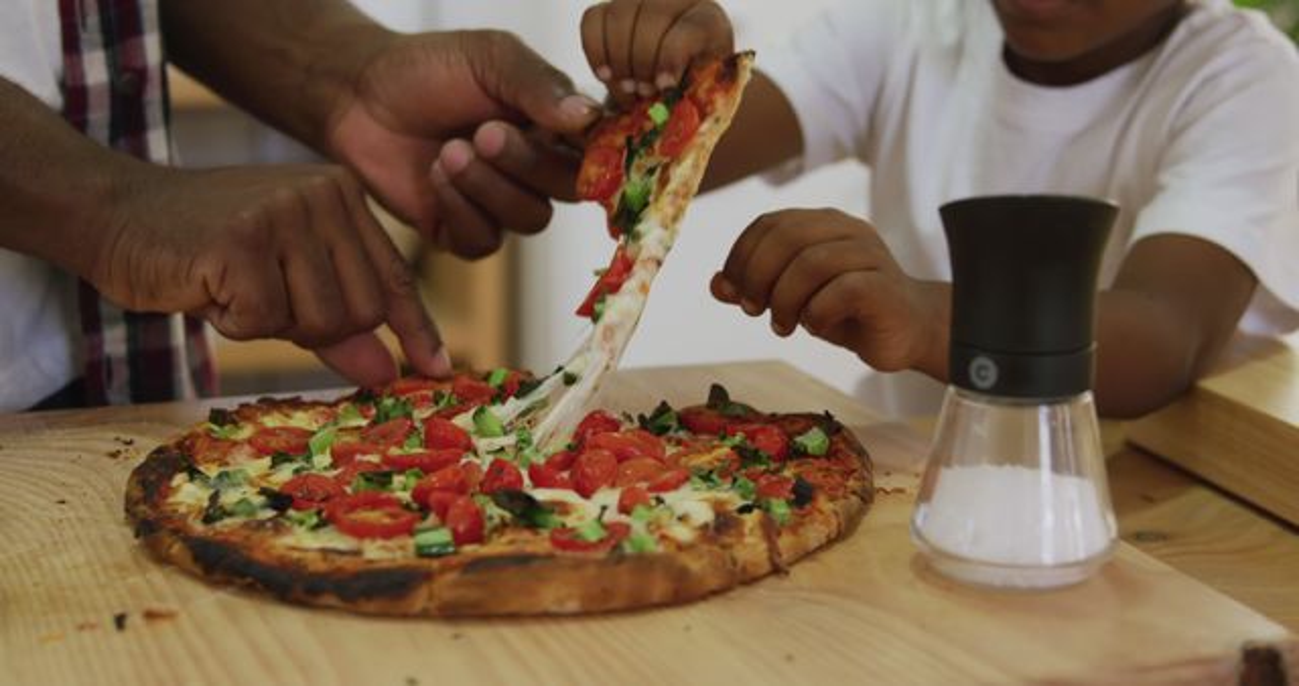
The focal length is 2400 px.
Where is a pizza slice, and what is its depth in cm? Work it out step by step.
Position in the image: (638, 220)
Edge pixels: (544, 443), (707, 61)
Apparent size = √((707 − 544)² + (443 − 61)²) = 415 px
True size ≈ 17.3 cm
Depth = focal length × true size ÷ apparent size = 2400 × 17.3 ÷ 415 = 100.0 cm
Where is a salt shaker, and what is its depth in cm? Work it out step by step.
Position in the image: (1017, 398)
Edge pixels: (1009, 585), (1030, 195)
Apparent size = √((1030 − 1009)² + (585 − 195)²) = 391 px
True size ≈ 13.5 cm
Depth = focal length × true size ÷ apparent size = 2400 × 13.5 ÷ 391 = 82.9 cm
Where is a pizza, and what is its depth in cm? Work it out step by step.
Position in the image: (492, 498)
Edge pixels: (126, 504), (869, 498)
Apparent size = √((869 − 126)² + (504 − 498)²) = 743 px
True size ≈ 28.2 cm
Depth = focal length × true size ÷ apparent size = 2400 × 28.2 ÷ 743 = 91.1 cm
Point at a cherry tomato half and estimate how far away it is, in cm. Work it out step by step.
Position in the image: (370, 516)
Edge pixels: (325, 510), (417, 520)
Apparent size = √((417 − 325)² + (520 − 510)²) = 93 px
True size ≈ 3.4 cm
Depth = focal length × true size ÷ apparent size = 2400 × 3.4 ÷ 93 = 87.7 cm
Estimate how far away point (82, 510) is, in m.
0.961
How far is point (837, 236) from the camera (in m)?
1.009
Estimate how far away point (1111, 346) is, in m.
1.121
